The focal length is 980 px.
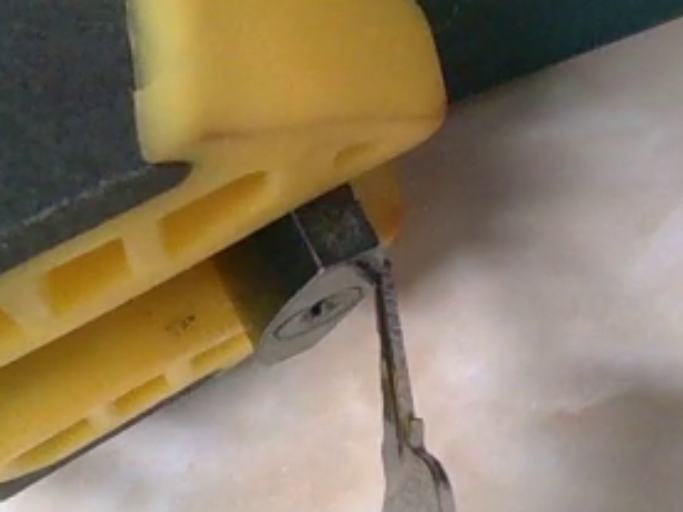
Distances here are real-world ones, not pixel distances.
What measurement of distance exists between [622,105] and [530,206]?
1.8 cm

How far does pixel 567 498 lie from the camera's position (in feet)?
0.369

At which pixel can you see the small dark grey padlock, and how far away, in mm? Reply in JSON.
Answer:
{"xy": [313, 273], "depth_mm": 97}

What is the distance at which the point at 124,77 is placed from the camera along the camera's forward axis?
0.074 metres

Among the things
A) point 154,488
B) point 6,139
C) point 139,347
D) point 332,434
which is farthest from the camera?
point 154,488

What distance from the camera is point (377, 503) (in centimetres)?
13.0

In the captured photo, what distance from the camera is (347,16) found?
0.300 ft

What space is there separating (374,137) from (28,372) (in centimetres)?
4.8

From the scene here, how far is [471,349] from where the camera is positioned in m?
0.129

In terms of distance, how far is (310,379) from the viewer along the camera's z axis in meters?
0.147

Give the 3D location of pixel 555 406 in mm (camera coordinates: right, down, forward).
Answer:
(26, 18, 118)

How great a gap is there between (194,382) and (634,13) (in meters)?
0.076

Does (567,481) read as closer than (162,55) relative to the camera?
No

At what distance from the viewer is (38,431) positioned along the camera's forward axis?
0.111m

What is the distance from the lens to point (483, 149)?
0.464 feet

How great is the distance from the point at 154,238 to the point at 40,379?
0.117 ft

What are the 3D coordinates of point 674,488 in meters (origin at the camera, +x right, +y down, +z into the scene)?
(0.036, 0.025, 0.105)

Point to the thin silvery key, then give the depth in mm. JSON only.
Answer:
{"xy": [399, 409], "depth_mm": 103}
